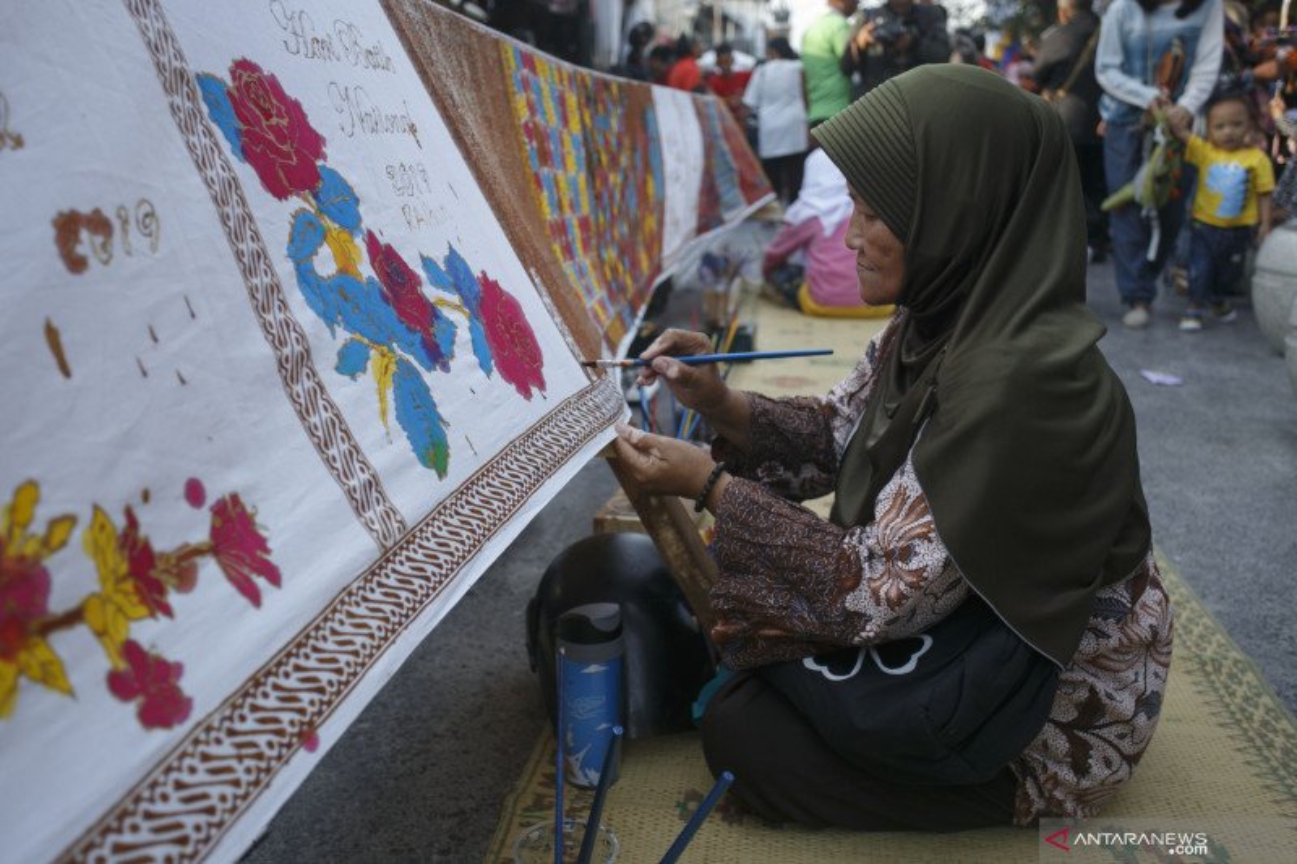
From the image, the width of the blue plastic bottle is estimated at 0.06 metres.
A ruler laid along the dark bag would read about 0.28 metres.
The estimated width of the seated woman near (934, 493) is 0.50 metres.
